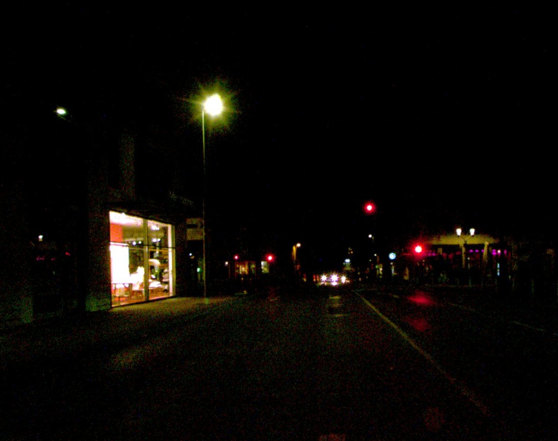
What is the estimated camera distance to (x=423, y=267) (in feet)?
129

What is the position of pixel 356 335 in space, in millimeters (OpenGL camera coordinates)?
(1907, -2733, -9985)

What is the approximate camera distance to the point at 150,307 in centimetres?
1783

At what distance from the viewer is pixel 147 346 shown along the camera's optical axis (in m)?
9.69

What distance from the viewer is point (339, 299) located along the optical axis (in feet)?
70.7

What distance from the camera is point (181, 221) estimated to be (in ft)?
69.2

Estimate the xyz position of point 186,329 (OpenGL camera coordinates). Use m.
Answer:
(-2.45, -3.05, -12.19)

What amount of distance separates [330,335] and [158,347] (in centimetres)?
386

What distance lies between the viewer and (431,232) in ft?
123

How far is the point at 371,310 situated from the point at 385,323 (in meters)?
3.80

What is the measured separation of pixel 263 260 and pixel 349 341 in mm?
45137

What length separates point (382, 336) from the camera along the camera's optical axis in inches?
385

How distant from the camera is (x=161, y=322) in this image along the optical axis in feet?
43.1

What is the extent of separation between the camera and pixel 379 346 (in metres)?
8.67

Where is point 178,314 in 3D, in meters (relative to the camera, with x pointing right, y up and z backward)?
(-3.29, -3.25, -15.09)

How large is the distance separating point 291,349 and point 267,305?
1083 cm
